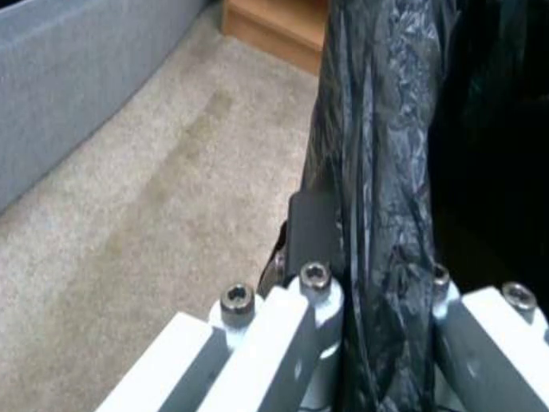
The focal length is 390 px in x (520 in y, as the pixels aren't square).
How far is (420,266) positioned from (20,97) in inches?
21.79

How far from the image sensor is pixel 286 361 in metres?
0.08

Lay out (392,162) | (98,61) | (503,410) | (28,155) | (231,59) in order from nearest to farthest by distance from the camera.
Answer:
(503,410) → (392,162) → (28,155) → (98,61) → (231,59)

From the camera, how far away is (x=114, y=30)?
0.63 metres

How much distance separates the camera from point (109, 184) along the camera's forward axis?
618 millimetres

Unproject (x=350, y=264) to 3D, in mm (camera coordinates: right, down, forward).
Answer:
(20, 11, 98)

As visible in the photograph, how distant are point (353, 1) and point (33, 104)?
53.6 centimetres

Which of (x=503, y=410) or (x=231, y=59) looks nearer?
(x=503, y=410)

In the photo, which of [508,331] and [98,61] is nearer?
[508,331]

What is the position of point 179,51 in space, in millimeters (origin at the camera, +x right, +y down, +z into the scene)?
(-210, -262, 885)

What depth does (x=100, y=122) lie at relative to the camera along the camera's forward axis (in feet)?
2.22

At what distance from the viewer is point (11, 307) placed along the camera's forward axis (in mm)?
478

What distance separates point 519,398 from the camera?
67mm

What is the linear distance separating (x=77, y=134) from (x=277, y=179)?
0.32 meters

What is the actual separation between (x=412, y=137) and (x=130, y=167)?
614 millimetres

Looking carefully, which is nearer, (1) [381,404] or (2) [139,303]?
(1) [381,404]

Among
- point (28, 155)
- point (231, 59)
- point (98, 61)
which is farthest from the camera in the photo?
point (231, 59)

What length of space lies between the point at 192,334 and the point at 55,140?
23.28 inches

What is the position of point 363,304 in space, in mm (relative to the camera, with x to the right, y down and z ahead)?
(22, 18, 92)

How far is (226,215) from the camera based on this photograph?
24.72 inches

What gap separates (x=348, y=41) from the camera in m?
0.11

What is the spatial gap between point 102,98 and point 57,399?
368 millimetres

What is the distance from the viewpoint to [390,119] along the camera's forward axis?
0.323ft
